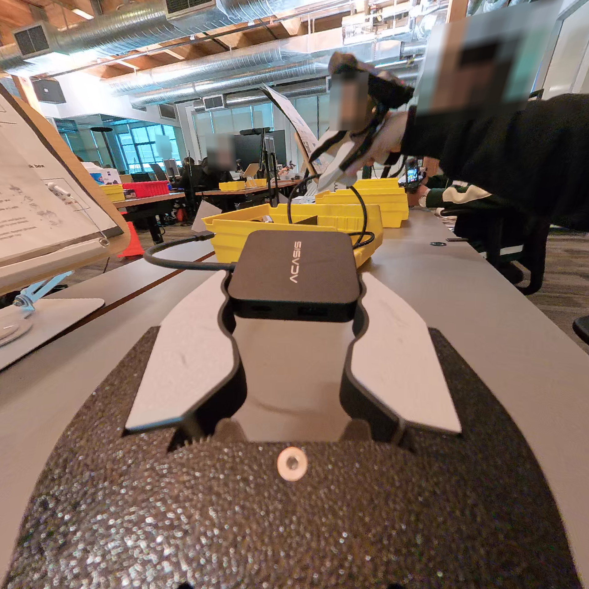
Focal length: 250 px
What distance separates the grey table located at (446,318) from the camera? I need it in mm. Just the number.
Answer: 304
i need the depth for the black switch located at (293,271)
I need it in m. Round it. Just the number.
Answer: 0.12
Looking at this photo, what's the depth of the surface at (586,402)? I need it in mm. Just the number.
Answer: 192
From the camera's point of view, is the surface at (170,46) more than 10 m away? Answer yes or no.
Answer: no
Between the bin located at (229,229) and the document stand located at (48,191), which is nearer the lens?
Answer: document stand
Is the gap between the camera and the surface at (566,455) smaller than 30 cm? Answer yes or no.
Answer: yes
